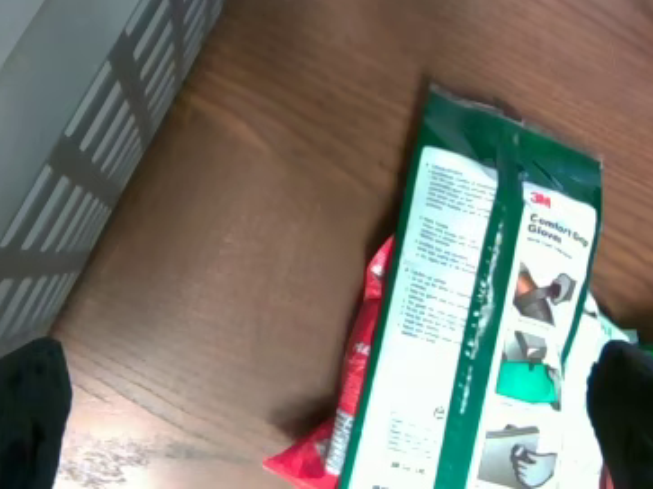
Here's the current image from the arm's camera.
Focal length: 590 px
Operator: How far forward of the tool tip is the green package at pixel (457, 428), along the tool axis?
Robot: 161 millimeters
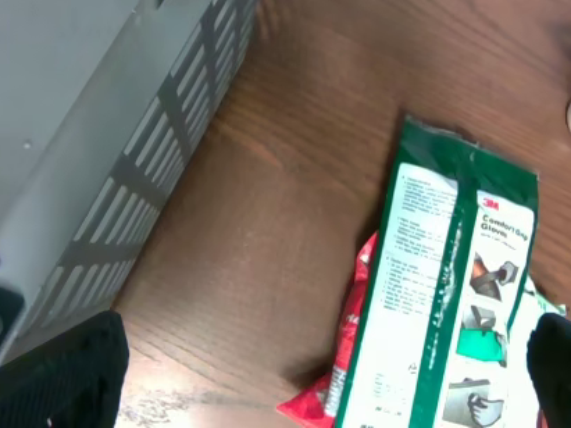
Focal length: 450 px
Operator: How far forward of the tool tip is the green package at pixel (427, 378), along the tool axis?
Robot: 162 millimeters
